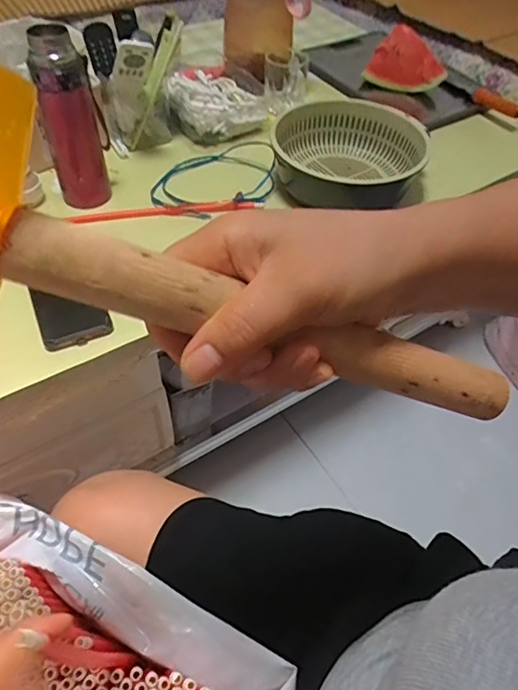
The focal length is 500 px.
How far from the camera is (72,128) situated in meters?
0.653

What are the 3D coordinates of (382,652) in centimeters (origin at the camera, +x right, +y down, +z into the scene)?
(9.4, 23.3, 38.1)

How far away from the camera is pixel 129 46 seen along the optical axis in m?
0.680

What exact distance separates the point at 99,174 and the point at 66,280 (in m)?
0.581

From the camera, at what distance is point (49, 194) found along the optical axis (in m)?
0.733

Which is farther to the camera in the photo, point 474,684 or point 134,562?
point 134,562

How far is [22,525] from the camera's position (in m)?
0.441

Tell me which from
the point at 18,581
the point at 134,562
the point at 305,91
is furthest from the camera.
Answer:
the point at 305,91

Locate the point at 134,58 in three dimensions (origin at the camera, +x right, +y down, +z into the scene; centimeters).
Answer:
(-17.2, -39.7, 69.6)

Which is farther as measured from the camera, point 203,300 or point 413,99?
point 413,99

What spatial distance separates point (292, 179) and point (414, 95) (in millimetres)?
415

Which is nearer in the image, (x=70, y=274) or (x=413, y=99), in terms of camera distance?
(x=70, y=274)

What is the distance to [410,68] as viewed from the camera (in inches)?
37.48

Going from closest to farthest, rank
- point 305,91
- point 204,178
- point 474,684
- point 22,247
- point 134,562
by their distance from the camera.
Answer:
point 22,247
point 474,684
point 134,562
point 204,178
point 305,91

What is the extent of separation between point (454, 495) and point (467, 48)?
4.002ft

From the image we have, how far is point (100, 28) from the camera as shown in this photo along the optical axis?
79.1 centimetres

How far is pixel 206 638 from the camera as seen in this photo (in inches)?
15.90

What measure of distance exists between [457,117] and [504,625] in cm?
96.9

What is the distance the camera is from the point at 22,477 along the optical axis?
719 mm

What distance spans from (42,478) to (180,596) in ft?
1.329

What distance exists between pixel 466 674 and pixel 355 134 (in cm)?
77.9

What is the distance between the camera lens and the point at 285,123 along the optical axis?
739 mm

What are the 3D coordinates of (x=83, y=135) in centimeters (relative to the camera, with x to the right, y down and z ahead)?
(-23.4, -27.9, 66.8)
